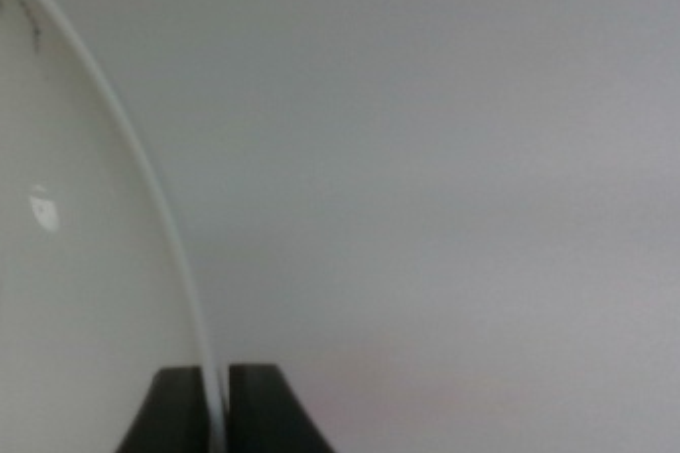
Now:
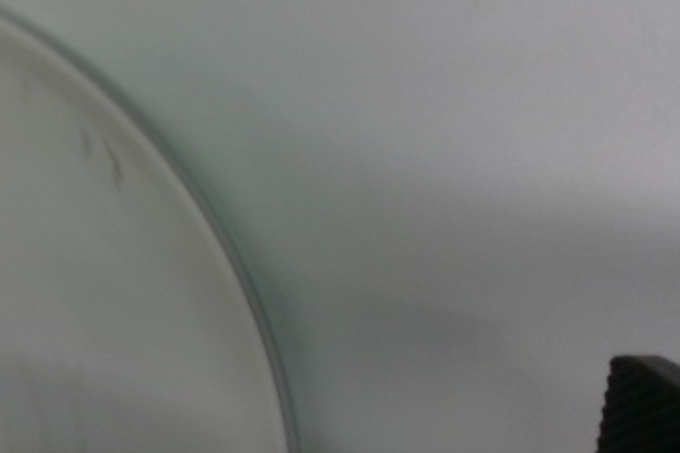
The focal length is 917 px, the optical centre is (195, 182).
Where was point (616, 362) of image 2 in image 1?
on the gripper
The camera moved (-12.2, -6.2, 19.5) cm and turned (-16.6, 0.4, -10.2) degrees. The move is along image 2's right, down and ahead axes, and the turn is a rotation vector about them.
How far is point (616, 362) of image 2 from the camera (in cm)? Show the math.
Same point in image 1: it moves with the camera, so can't triangulate
Depth by eye: about 11.7 cm
